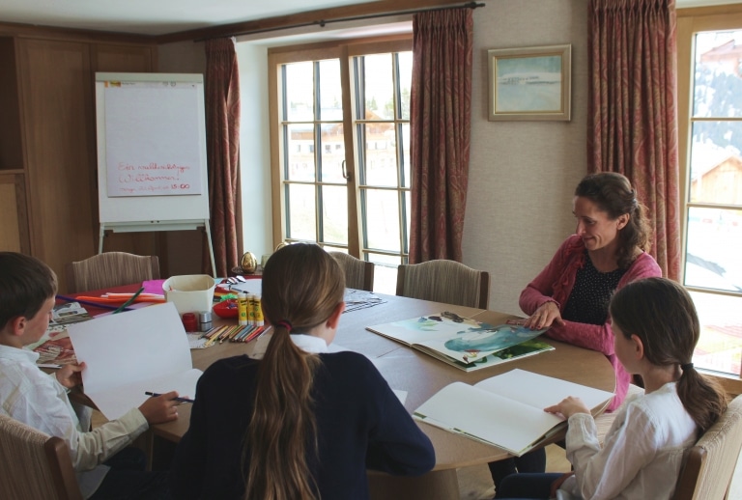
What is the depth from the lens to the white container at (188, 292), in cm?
239.1
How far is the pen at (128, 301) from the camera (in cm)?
254.1
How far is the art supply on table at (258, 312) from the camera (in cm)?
241.0
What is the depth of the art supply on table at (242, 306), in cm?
241.2
